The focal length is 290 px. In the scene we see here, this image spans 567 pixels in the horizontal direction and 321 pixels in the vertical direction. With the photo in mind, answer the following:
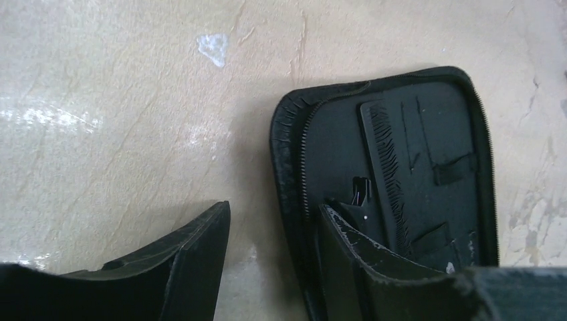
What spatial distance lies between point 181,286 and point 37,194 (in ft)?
0.296

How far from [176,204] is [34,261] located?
59 mm

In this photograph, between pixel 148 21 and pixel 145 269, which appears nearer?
pixel 145 269

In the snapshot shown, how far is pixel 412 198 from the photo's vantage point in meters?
0.209

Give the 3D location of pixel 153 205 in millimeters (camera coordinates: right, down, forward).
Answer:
(-65, 21, 139)

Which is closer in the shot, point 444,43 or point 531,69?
point 444,43

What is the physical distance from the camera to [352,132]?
182mm

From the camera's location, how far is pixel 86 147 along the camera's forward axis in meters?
0.126

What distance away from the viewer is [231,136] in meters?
0.156

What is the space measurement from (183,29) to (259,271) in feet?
0.447

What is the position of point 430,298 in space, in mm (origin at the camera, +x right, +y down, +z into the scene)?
(19, 18, 38)

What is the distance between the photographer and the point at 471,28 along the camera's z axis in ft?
0.826

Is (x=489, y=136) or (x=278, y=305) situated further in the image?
(x=489, y=136)

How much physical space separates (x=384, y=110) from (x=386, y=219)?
7.4cm

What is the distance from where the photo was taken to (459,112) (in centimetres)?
23.4

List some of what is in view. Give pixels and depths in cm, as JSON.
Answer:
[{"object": "tan table", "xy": [121, 120], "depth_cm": 13.2}, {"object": "open zip case", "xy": [286, 154], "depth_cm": 15.3}, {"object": "black comb", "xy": [388, 168], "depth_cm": 19.6}]

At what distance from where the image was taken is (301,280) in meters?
0.158

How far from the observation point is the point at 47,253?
12.0 cm
